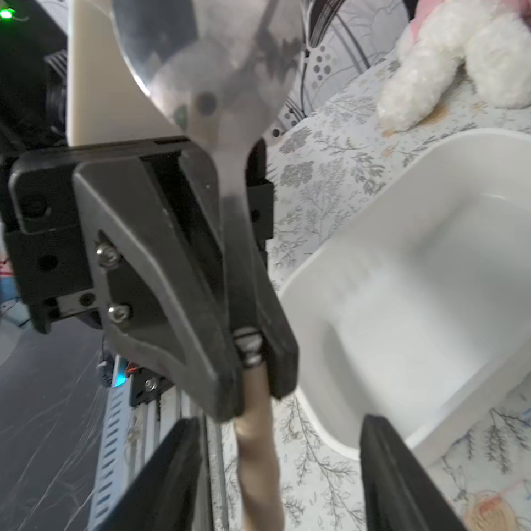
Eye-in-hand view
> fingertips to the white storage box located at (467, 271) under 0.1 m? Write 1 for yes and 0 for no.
0
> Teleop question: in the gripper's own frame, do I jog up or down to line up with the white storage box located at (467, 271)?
down
